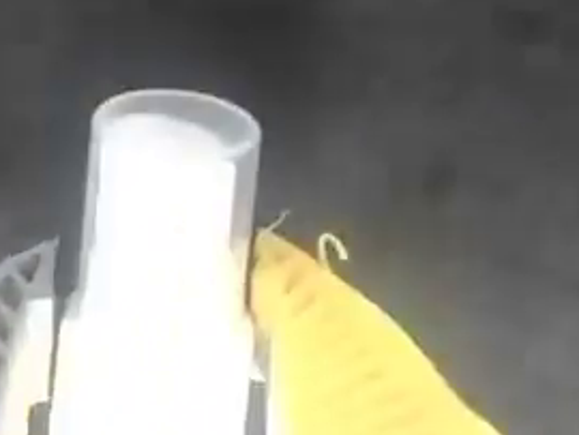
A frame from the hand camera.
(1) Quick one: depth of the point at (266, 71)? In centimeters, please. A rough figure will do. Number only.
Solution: 13
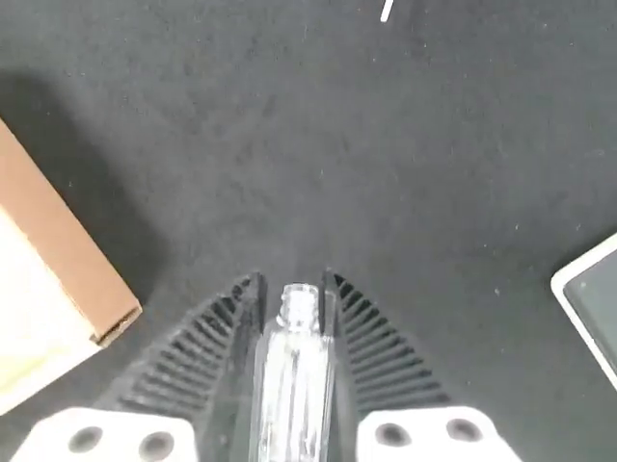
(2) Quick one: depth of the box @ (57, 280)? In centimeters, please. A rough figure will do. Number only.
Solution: 19
